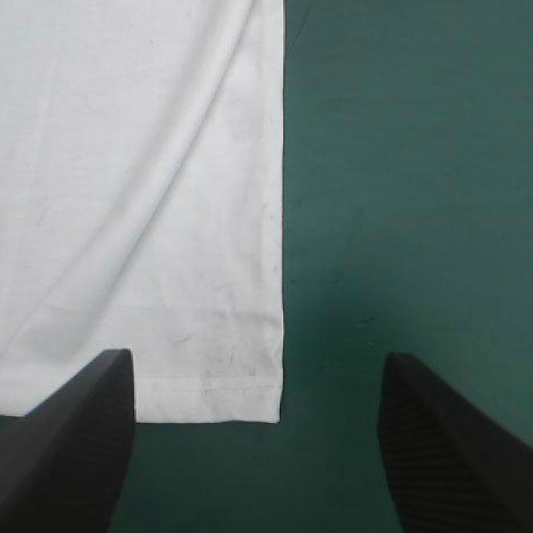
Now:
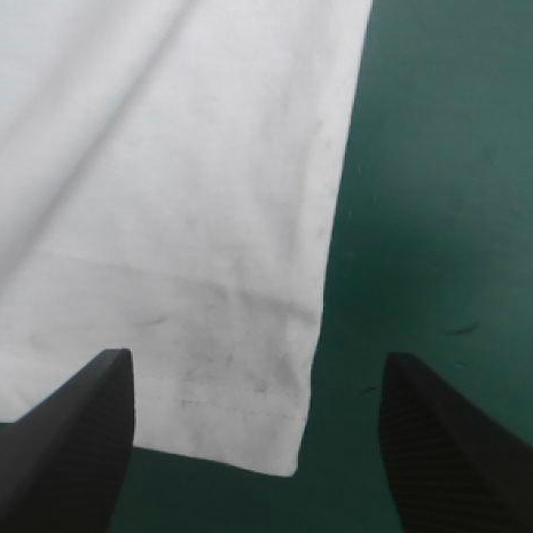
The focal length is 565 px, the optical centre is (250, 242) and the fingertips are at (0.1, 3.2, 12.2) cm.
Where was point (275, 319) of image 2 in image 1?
[256, 326]
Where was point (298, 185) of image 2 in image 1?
[258, 242]
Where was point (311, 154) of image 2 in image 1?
[263, 223]
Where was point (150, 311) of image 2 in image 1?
[181, 333]
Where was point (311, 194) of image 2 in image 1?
[266, 247]
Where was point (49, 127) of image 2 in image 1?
[117, 229]
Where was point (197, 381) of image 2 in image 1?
[213, 376]
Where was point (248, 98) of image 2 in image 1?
[225, 198]
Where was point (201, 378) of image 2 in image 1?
[215, 374]
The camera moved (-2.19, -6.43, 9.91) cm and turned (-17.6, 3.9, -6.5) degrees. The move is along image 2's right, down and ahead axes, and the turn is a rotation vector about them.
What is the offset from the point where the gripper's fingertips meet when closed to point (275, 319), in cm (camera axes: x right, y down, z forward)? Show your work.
In image 1: (256, 326)
Lens distortion: small
Corrected for the turn = (256, 326) rotated by (17.6, -3.9, 6.5) degrees = (218, 149)
Disparity in y = 149 - 319 = -170 px
Pixels from centre = 149 - 242 = -93 px
Depth = (focal length × move down - pixels from centre × move ahead) / disparity = (565 × (-6.43) - (-93) × 9.91) / (-170) = (-3632.95 - (-921.63)) / (-170) = -2711.32 / (-170) = 15.9 cm
Right of the camera = (x - centre x) × depth / focal length = (275 - 250) × 15.9 / 565 = 0.7 cm
Down from the camera = (y - centre y) × depth / focal length = (319 - 242) × 15.9 / 565 = 2.2 cm
From the fingertips = (right, down, depth) - fingertips = (0.7, 2.2, 15.9) - (0.1, 3.2, 12.2) = (0.6, -1.0, 3.7) cm
If I closed now, would that point be between the fingertips? no
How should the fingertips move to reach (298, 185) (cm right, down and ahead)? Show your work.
In image 1: (258, 242)
Lens distortion: small
Corrected for the turn = (258, 242) rotated by (17.6, -3.9, 6.5) degrees = (229, 62)
Disparity in y = 62 - 185 = -123 px
Pixels from centre = 62 - 242 = -180 px
Depth = (focal length × move down - pixels from centre × move ahead) / disparity = (565 × (-6.43) - (-180) × 9.91) / (-123) = (-3632.95 - (-1783.8)) / (-123) = -1849.15 / (-123) = 15.0 cm
Right of the camera = (x - centre x) × depth / focal length = (298 - 250) × 15.0 / 565 = 1.3 cm
Down from the camera = (y - centre y) × depth / focal length = (185 - 242) × 15.0 / 565 = -1.5 cm
From the fingertips = (right, down, depth) - fingertips = (1.3, -1.5, 15.0) - (0.1, 3.2, 12.2) = (1.2, -4.7, 2.8) cm
If I closed now, would that point be between the fingertips? no
